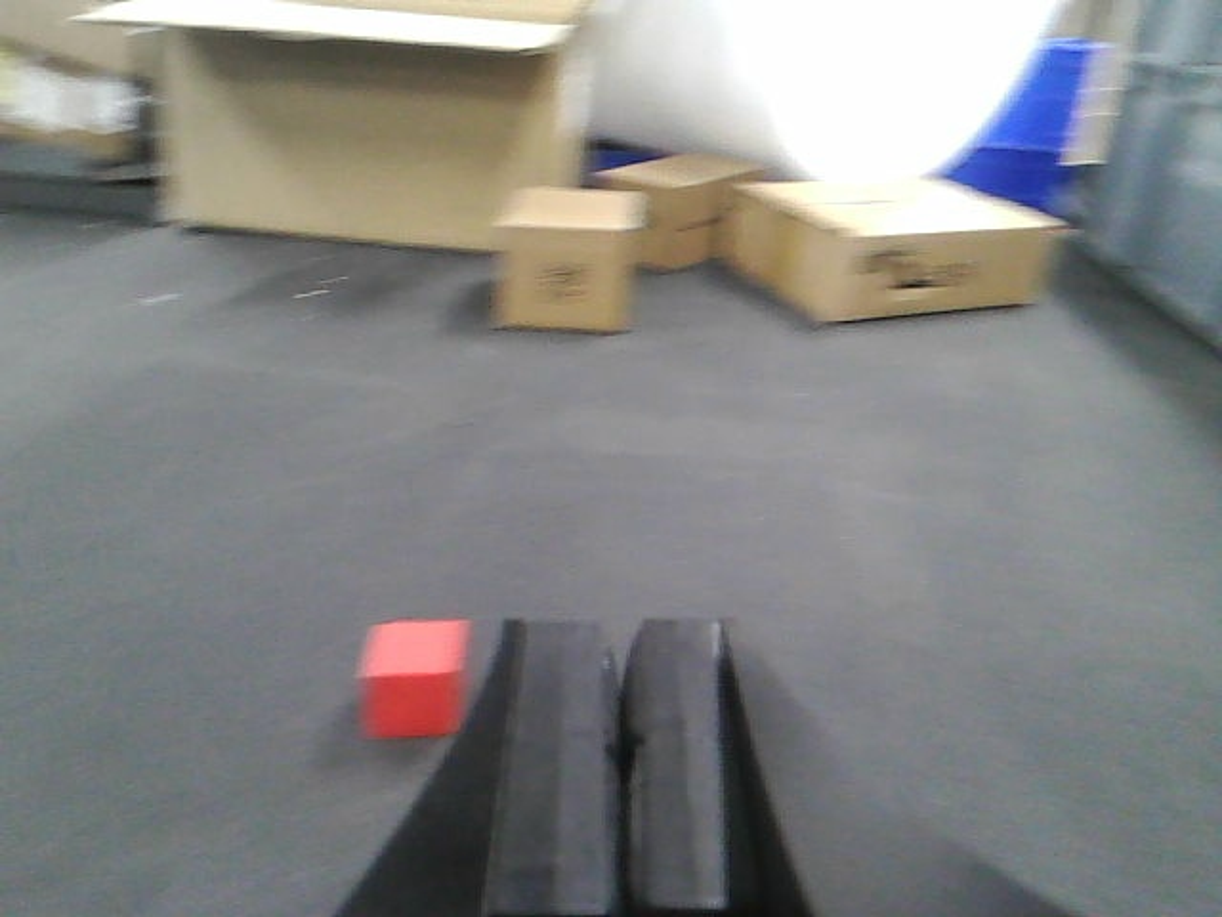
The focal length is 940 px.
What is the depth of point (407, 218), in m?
1.073
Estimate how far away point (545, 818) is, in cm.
8.2
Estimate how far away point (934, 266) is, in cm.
92.6
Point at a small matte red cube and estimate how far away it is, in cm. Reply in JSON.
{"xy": [413, 660], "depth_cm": 40.4}
